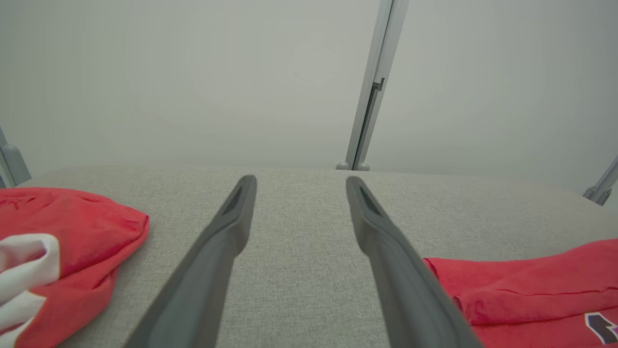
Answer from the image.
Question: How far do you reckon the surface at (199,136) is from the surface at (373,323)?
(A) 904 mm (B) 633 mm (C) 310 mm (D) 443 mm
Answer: (B)

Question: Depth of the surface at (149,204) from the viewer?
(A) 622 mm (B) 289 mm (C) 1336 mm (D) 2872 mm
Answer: (B)

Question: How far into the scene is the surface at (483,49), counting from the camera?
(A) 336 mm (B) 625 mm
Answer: (B)

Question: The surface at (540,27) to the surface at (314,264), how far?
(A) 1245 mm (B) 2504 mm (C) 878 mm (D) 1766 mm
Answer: (C)

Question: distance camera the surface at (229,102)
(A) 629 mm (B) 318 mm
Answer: (A)

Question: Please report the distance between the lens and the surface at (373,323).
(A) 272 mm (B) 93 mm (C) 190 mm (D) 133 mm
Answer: (C)

